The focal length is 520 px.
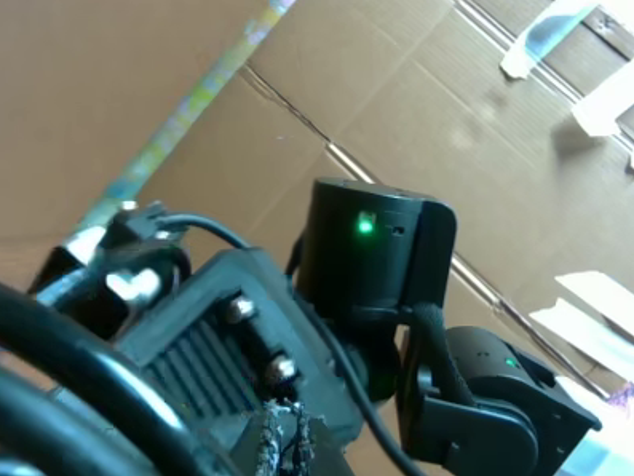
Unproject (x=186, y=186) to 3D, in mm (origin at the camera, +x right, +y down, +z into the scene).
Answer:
(-238, -94, 937)

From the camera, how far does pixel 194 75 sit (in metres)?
0.848

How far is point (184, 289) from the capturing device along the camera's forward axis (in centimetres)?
14.6

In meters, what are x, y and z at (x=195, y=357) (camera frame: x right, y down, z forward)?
(-0.035, 0.034, 0.145)

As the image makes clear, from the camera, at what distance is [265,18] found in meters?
0.873

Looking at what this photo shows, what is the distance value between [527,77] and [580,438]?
68.6cm

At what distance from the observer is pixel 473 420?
0.736 feet

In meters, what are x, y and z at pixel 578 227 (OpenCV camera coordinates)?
(0.395, -0.015, 0.801)

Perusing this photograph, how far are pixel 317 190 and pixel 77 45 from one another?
1.638ft

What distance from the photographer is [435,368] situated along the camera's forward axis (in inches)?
9.17

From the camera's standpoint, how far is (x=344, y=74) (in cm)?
86.4

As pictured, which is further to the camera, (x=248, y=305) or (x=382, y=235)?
(x=382, y=235)

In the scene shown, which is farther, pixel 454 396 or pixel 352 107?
pixel 352 107

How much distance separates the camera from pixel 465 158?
82.9cm

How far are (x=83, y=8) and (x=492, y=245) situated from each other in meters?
0.650

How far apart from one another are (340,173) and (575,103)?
0.366 m

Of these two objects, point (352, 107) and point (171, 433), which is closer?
point (171, 433)

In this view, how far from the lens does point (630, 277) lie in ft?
2.596

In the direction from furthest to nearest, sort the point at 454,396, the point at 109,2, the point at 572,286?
the point at 572,286
the point at 109,2
the point at 454,396

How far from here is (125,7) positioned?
2.018ft

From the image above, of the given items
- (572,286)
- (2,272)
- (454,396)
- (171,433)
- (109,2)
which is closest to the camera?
(171,433)

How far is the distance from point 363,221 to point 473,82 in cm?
66.7

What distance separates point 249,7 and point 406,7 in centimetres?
24.7
